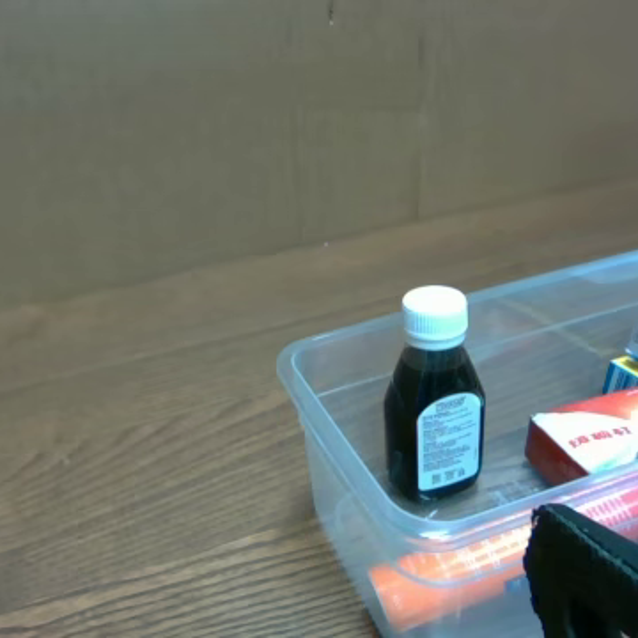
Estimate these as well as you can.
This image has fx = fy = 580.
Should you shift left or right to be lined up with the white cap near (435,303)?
With the gripper as reference, the white cap near (435,303) sits to the right.

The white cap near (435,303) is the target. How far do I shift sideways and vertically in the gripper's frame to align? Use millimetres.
The sideways and vertical offset from the gripper's axis to the white cap near (435,303) is 87 millimetres right and 39 millimetres down.

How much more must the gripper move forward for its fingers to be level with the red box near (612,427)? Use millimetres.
Measured along the approach axis, the fingertips are short of the red box near (612,427) by 173 millimetres.

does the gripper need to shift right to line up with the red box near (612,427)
Yes

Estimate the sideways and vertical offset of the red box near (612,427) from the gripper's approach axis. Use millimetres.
In gripper coordinates, pointing the fingers straight at the red box near (612,427) calls for a shift of 189 millimetres right and 109 millimetres down.

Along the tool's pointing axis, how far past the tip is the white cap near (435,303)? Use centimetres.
Depth-wise, along the approach, the white cap near (435,303) lies in front of the fingers by 17.5 centimetres.

